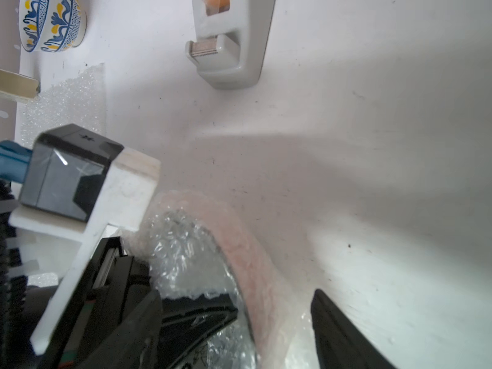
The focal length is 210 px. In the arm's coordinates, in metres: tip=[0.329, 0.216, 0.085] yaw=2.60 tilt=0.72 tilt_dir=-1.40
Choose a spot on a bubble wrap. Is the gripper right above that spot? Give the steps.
Bubble wrap: pixel (73, 101)
Going straight down, the gripper lands at: (286, 259)
Error right in the image ~ -0.337 m
Error up in the image ~ 0.182 m
Image right, in the arm's axes = (cos(yaw), sin(yaw)) = (cos(2.60), sin(2.60)) = (-0.857, 0.516)
Image up, in the arm's axes = (-sin(yaw), cos(yaw)) = (-0.516, -0.857)
Move = error right * image right + error up * image up = -0.337 * (-0.857, 0.516) + 0.182 * (-0.516, -0.857) = (0.195, -0.330) m
Target = tip + move = (0.329, 0.216) + (0.195, -0.330) = (0.524, -0.114) m
Length of the move = sqrt(0.195**2 + (-0.330)**2) = 0.383 m
Lined up (within 0.02 m)? 0.383 >= 0.02, so no
